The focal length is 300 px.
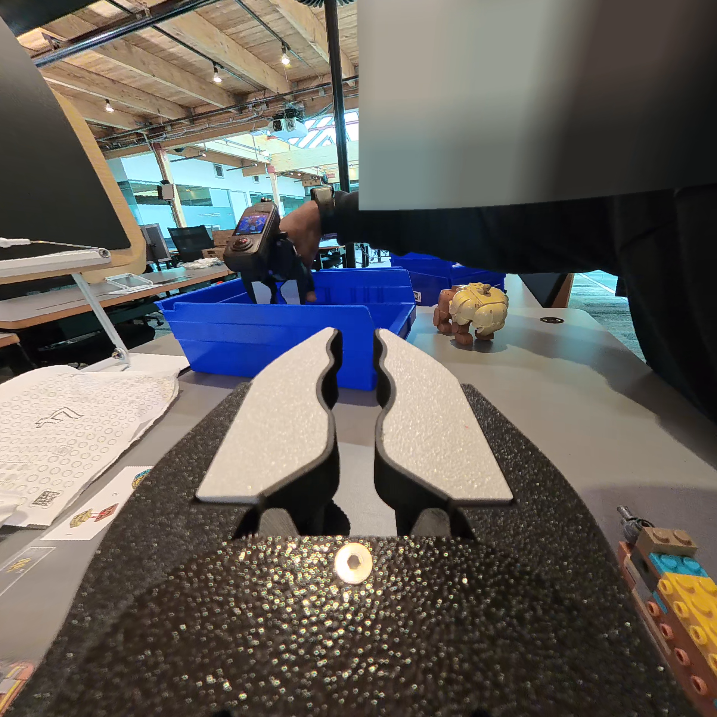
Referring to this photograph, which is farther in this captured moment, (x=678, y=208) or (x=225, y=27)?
(x=225, y=27)

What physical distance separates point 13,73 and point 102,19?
192.65 inches

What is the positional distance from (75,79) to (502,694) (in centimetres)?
682.3

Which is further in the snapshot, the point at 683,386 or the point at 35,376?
the point at 35,376

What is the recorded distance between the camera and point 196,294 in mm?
426

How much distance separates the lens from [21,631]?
14.3 cm

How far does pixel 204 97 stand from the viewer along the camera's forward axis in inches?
190.52

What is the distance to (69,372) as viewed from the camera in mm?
351

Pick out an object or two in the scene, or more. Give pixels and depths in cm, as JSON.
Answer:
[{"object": "stand", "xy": [46, 155], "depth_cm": 37.9}, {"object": "bin", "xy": [271, 329], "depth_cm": 33.4}]

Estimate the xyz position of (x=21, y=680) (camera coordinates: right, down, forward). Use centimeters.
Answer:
(-12.6, 12.0, 11.2)

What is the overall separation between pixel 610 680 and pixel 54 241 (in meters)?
0.563

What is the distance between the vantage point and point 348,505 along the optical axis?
0.671 feet

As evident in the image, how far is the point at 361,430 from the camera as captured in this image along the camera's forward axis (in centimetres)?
27.6

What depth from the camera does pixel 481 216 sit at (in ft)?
1.198

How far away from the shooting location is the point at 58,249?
37.8cm

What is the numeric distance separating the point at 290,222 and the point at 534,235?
0.309 m

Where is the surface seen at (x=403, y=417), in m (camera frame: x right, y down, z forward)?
(0.012, 0.016, 0.081)

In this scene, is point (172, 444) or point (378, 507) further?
point (172, 444)
